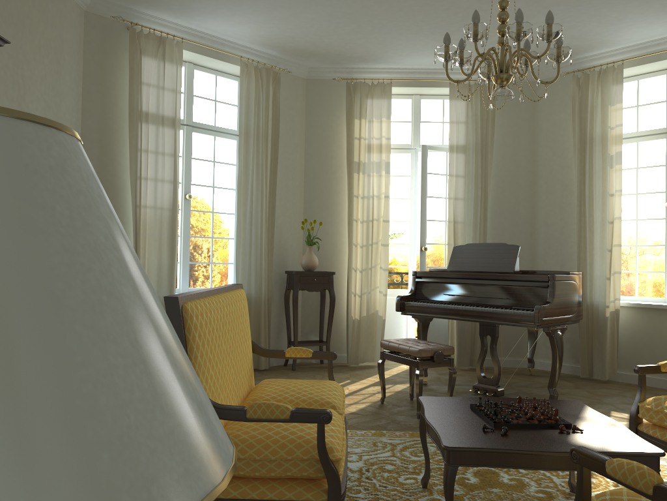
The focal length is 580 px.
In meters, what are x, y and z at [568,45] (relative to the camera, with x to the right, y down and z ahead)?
(2.52, -2.20, 6.20)

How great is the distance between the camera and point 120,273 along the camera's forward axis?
26 centimetres

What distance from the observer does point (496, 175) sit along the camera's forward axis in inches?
278

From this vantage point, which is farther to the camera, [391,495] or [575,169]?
[575,169]

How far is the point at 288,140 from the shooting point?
274 inches

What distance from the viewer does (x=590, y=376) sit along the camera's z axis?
20.8 feet

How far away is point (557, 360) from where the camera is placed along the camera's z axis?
15.9ft

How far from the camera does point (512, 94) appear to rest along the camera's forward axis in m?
3.14

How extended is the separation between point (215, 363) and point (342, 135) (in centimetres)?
516

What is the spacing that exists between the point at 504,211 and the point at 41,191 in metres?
7.17

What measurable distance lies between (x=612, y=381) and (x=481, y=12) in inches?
161

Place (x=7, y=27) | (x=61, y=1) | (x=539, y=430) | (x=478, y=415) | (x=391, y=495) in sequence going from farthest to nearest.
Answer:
(x=61, y=1)
(x=7, y=27)
(x=391, y=495)
(x=478, y=415)
(x=539, y=430)

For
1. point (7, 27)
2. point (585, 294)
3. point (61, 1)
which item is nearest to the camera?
point (7, 27)

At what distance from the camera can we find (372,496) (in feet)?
9.90

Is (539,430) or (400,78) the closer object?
(539,430)

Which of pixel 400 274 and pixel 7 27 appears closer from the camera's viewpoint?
pixel 7 27

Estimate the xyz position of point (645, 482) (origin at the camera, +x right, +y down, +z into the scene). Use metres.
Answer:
(0.77, 0.57, 1.42)

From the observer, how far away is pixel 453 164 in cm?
691

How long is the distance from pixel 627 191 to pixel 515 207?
123cm

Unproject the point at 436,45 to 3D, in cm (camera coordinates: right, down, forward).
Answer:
(111, -222, 627)

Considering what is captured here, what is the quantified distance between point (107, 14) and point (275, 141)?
6.90ft

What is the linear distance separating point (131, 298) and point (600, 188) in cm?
678

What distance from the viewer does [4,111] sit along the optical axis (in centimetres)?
25
